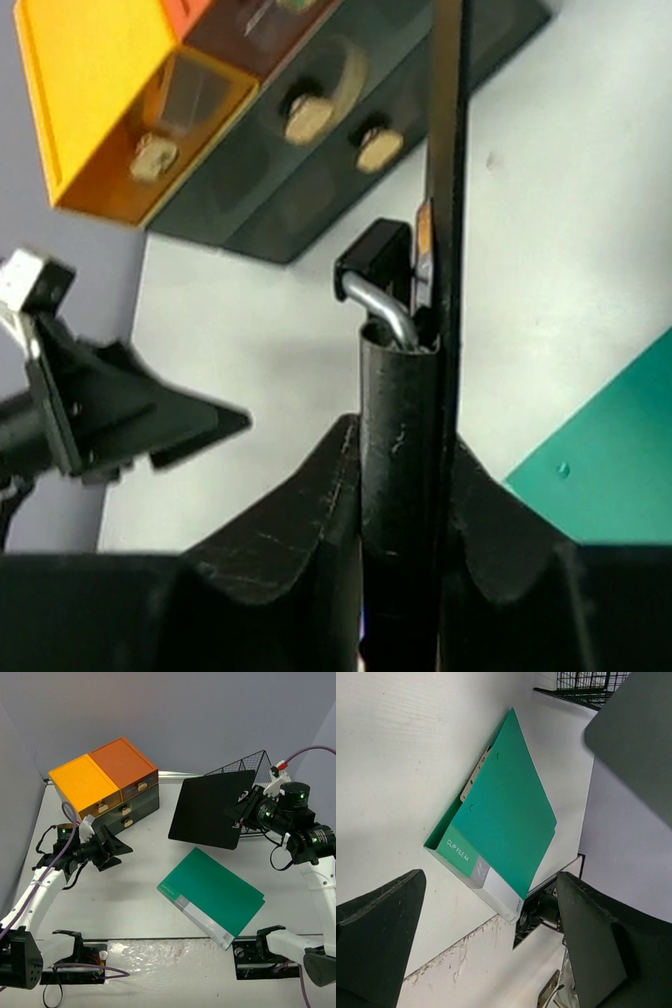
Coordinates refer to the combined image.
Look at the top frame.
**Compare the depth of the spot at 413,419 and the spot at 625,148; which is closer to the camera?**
The spot at 413,419 is nearer the lens.

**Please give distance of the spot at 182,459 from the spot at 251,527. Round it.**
18 inches

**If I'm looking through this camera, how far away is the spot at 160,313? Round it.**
The camera is 34 inches from the spot at 160,313.

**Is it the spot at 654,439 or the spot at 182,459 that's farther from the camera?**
It would be the spot at 182,459.

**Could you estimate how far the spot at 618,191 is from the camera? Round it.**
Depth: 20 inches.

